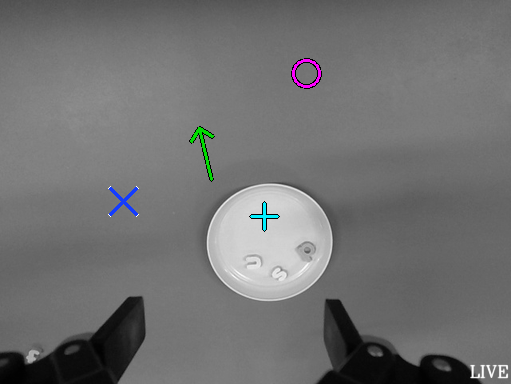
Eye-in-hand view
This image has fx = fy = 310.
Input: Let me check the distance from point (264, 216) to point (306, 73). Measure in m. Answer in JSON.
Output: {"value_m": 0.223}
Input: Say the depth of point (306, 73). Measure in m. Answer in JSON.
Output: {"value_m": 0.447}
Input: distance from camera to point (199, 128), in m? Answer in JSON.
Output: {"value_m": 0.466}
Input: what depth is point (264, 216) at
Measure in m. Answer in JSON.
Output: {"value_m": 0.496}
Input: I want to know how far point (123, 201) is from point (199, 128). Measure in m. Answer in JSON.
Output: {"value_m": 0.170}
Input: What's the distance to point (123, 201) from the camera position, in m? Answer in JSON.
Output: {"value_m": 0.493}
